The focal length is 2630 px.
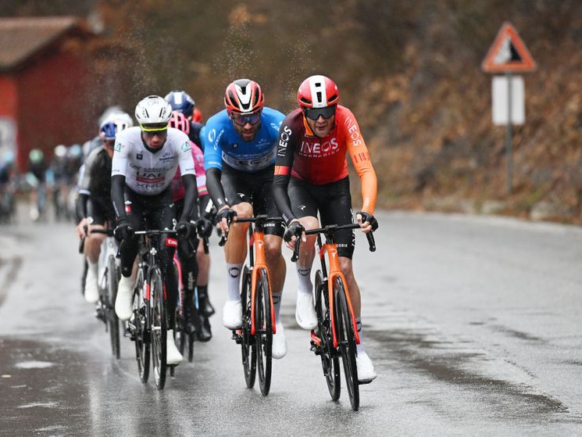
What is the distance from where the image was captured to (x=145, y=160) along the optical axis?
19496 millimetres

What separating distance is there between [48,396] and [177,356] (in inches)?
41.8

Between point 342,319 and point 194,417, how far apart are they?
1067 mm

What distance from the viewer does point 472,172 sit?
56.0 metres

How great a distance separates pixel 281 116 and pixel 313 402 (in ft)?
9.72

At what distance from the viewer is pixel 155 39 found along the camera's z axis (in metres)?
61.2

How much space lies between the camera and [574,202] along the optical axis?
43.0 metres

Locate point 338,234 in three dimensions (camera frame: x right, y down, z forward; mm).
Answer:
(301, 99, 16642)

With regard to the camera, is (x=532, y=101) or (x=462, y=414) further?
(x=532, y=101)

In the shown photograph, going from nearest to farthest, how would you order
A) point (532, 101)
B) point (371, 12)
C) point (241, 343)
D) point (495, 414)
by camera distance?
1. point (495, 414)
2. point (241, 343)
3. point (532, 101)
4. point (371, 12)

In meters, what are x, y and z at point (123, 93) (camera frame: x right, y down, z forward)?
(-3.37, -2.52, 53.05)

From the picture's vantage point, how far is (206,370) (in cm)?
1934

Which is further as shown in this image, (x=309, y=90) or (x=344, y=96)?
(x=344, y=96)

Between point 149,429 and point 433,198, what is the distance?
1641 inches

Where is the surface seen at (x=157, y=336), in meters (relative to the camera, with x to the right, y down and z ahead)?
(-0.93, 0.82, 18.25)

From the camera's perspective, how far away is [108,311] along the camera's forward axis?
22.3 metres

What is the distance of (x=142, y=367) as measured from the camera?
18.9 meters

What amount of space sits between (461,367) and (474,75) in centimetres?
4428

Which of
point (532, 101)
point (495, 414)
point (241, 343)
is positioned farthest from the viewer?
point (532, 101)

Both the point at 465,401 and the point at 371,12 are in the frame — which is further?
the point at 371,12

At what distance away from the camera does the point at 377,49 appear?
237 ft

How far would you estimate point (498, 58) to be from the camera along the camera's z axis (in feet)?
154

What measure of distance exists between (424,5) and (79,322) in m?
43.4
